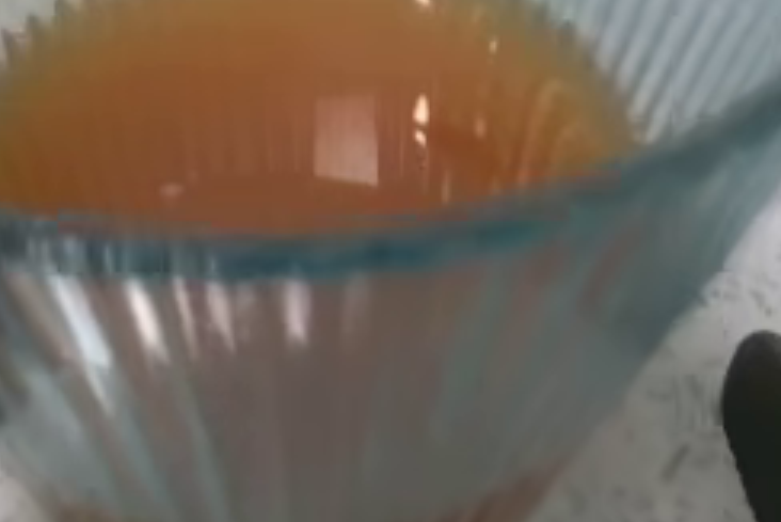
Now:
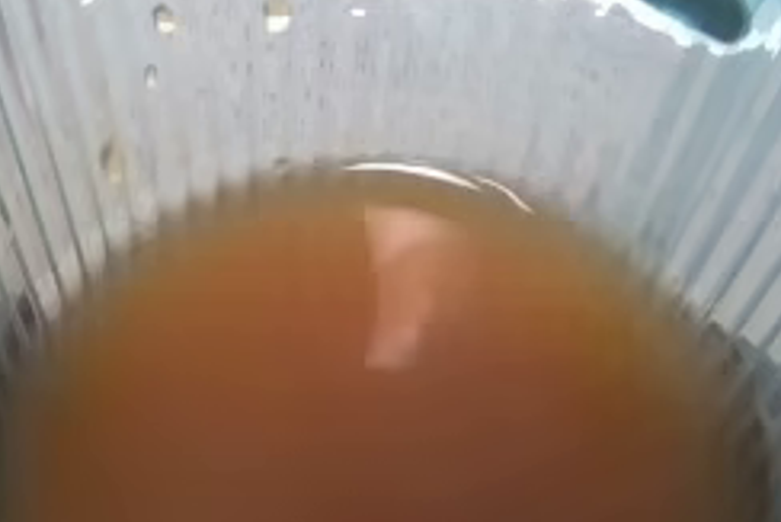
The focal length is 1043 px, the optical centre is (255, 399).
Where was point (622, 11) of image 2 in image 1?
out of view
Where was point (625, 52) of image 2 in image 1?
out of view
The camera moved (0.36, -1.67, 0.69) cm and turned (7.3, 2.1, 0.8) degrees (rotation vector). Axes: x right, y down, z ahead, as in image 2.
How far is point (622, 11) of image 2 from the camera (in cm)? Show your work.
In image 1: out of view, so can't triangulate
Depth: about 12.0 cm
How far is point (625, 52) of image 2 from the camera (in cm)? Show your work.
In image 1: out of view, so can't triangulate
Depth: about 12.2 cm
